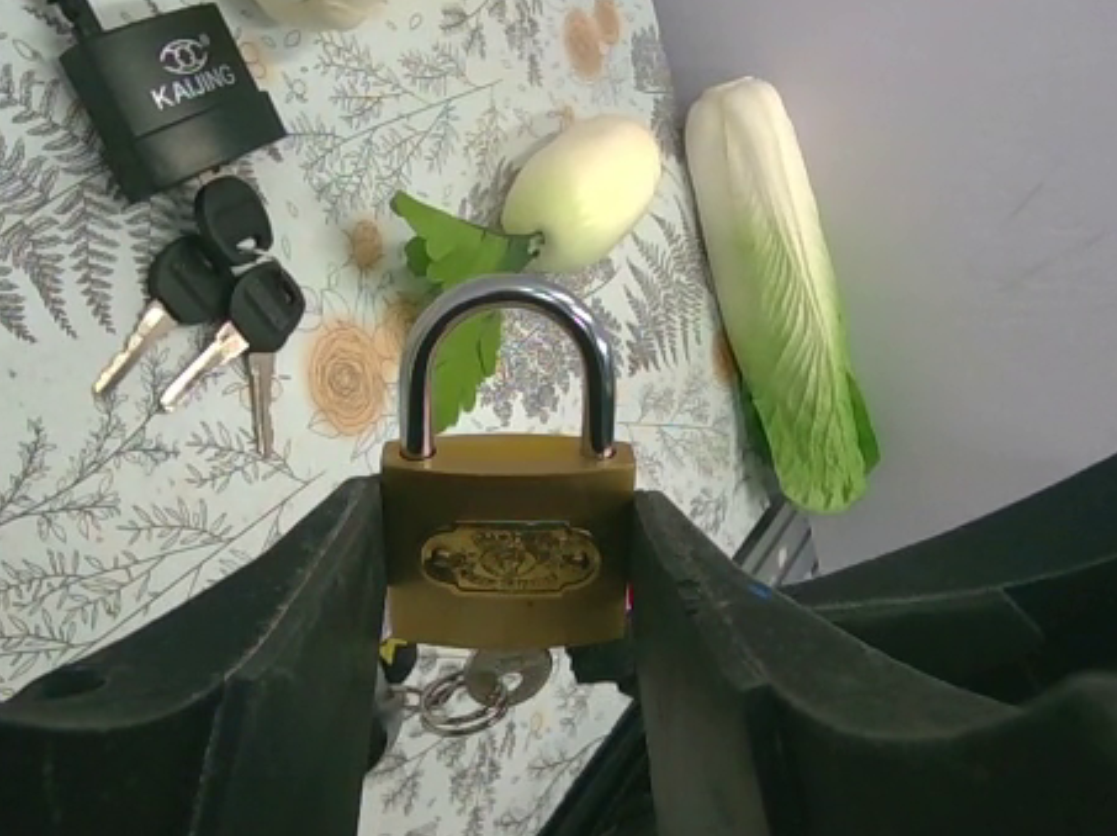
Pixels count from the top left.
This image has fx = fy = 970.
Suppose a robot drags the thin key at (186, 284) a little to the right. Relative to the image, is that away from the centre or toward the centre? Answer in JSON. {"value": "toward the centre"}
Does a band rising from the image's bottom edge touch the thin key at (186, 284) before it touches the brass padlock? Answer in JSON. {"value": "no"}
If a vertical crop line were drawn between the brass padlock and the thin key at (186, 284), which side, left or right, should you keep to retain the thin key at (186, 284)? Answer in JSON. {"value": "left"}
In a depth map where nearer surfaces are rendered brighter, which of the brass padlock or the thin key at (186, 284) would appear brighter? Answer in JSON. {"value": "the brass padlock"}
